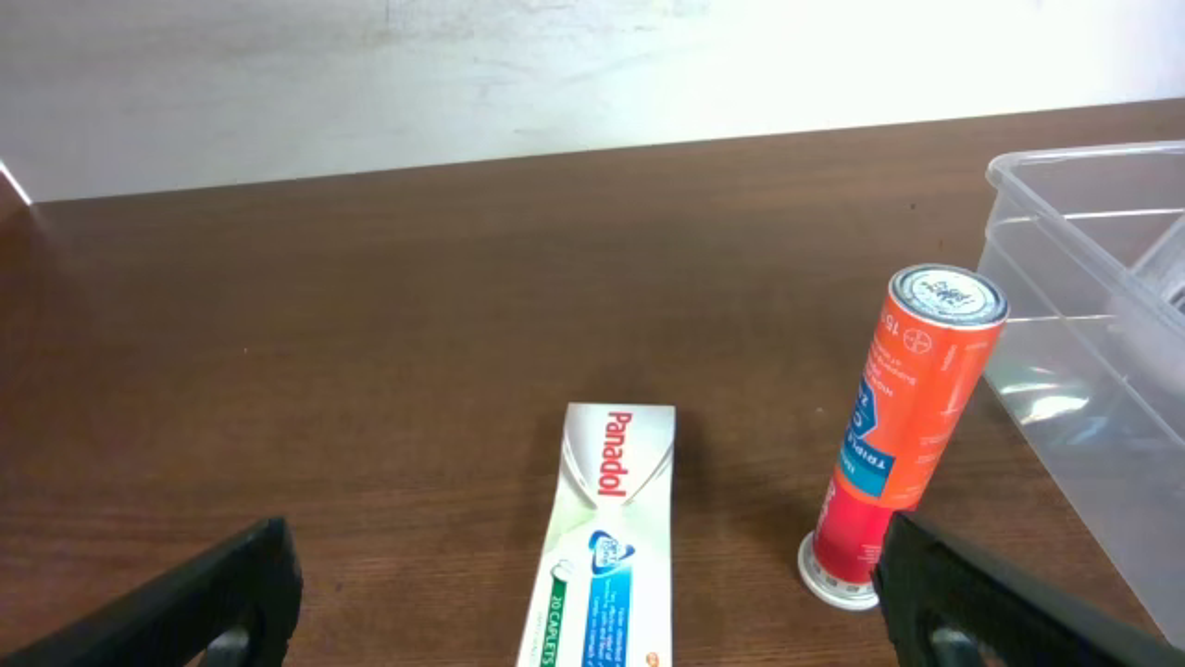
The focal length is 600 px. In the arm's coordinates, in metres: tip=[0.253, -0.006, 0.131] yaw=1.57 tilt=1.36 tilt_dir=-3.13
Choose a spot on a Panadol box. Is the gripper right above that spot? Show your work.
Panadol box: pixel (608, 538)
Spot straight below the gripper: below the picture
Error right in the picture ≈ -0.003 m
Error up in the picture ≈ 0.076 m
Picture right, in the arm's axes = (cos(yaw), sin(yaw)) = (cos(1.57), sin(1.57)) = (0.001, 1.000)
Picture up, in the arm's axes = (-sin(yaw), cos(yaw)) = (-1.000, 0.001)
Move = error right · picture right + error up · picture up = -0.003 · (0.001, 1.000) + 0.076 · (-1.000, 0.001) = (-0.076, -0.003) m
Goal = tip + move = (0.253, -0.006) + (-0.076, -0.003) = (0.177, -0.009) m
Length of the move = √((-0.076)² + (-0.003)²) = 0.076 m
Lined up (within 0.02 m)? 0.076 ≥ 0.02, so no
